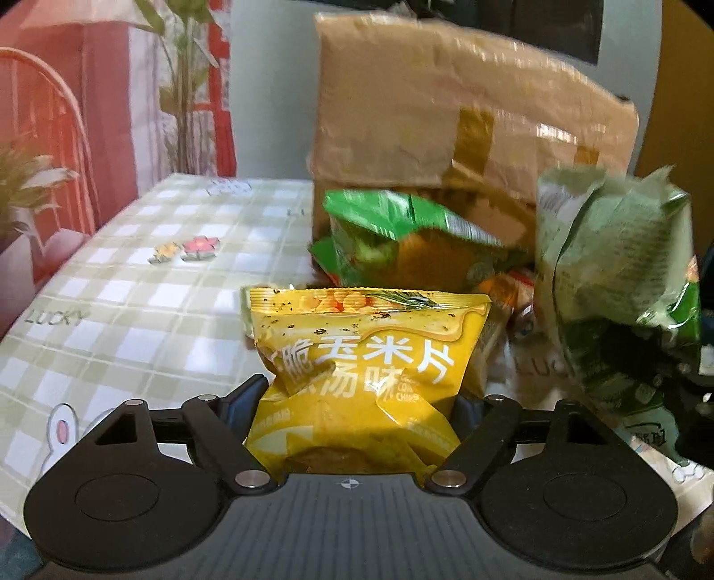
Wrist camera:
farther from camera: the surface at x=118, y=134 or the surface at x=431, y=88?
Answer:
the surface at x=118, y=134
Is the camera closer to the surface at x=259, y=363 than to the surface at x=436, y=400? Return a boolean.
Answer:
false
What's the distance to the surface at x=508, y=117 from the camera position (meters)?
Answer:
0.203 m
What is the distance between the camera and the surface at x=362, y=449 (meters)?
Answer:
0.095 m
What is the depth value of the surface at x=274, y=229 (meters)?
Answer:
0.370 m
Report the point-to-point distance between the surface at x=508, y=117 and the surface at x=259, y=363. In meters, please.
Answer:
0.258 m
